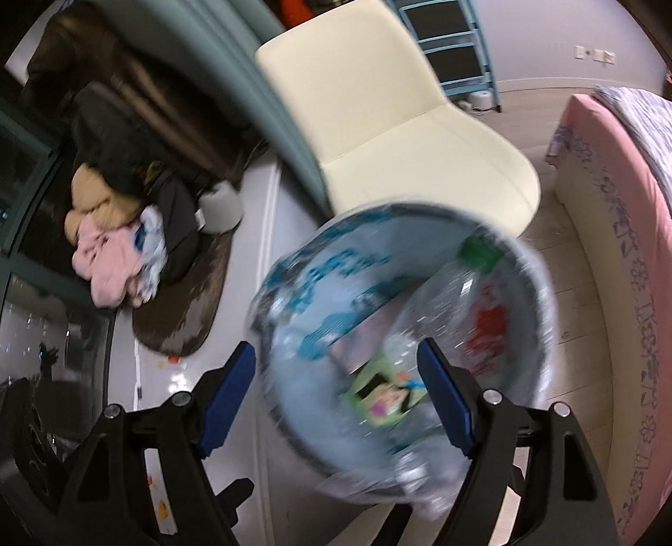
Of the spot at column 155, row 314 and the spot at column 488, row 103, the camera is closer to the spot at column 155, row 314.
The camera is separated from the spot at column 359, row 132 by 23.2 inches.
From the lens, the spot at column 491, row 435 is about 2.0 inches away.
